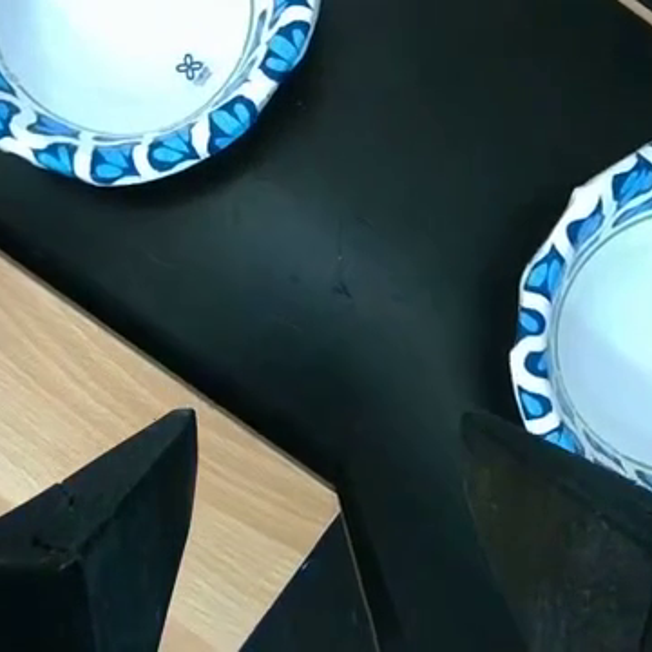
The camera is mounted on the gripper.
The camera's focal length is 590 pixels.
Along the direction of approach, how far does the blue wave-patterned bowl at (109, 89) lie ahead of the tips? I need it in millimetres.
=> 215 millimetres.
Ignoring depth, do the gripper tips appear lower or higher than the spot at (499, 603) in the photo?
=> Higher.
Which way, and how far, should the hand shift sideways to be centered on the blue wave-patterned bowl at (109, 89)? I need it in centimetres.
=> 9.3 centimetres left.
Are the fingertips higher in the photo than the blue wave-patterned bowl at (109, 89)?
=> No.
